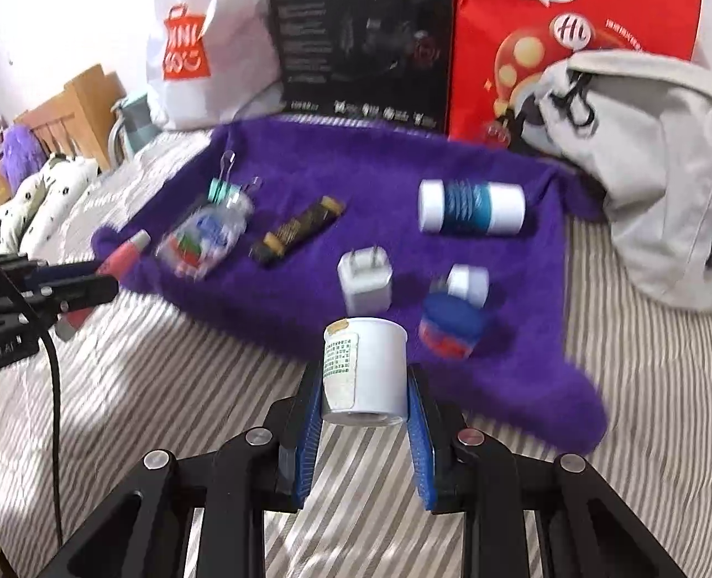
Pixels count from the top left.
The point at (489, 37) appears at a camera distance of 22.2 centimetres.
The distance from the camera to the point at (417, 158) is 28.4 centimetres.
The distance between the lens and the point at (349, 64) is 31.7 centimetres.
